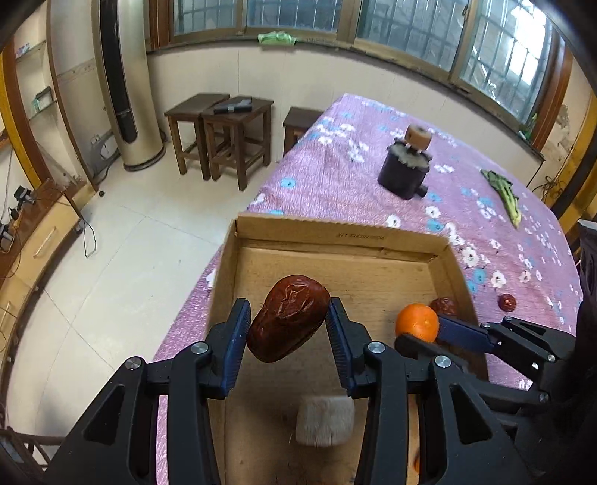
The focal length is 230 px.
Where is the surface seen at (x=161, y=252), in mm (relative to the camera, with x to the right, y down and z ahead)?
(-639, 38, 1053)

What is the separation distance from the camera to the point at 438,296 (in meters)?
0.187

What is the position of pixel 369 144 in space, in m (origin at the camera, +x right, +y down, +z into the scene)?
(0.139, -0.168, 0.343)

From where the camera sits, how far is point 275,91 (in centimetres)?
112.4

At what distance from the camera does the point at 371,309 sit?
0.172 m

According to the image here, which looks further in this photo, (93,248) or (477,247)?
(93,248)

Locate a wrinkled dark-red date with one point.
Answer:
(288, 318)

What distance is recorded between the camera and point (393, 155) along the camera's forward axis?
243 mm

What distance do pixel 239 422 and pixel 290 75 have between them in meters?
1.392

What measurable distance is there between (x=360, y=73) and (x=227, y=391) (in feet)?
4.287

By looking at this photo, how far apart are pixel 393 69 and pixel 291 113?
60.5 cm

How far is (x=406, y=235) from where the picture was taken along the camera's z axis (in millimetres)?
180

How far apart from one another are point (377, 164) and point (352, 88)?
0.991 meters

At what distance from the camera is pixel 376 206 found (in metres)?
0.243

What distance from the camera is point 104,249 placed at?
1012 millimetres

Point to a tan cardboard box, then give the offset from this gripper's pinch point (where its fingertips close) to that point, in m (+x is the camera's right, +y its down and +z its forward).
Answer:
(337, 239), offset (0.041, -0.039, 0.052)

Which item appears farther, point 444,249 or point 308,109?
point 308,109

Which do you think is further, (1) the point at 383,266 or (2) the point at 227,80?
(2) the point at 227,80

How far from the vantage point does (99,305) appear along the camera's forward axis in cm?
83.1
